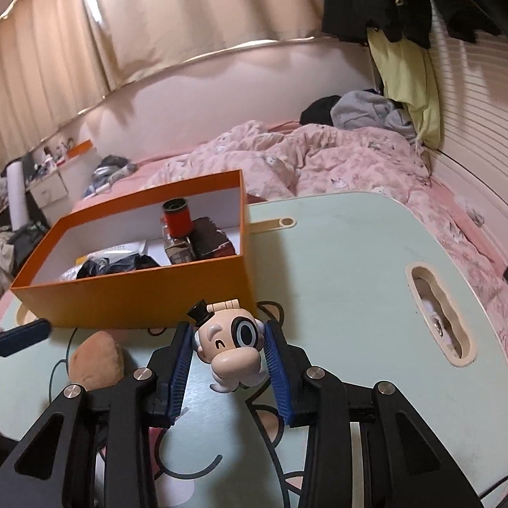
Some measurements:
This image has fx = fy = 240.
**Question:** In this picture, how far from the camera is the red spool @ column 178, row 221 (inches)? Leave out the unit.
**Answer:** 7.4

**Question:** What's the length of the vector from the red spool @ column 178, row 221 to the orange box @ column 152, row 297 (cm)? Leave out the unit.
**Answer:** 6.7

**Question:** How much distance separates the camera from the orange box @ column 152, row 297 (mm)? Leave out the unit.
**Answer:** 155

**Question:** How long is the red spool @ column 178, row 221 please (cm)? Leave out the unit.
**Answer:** 3.3

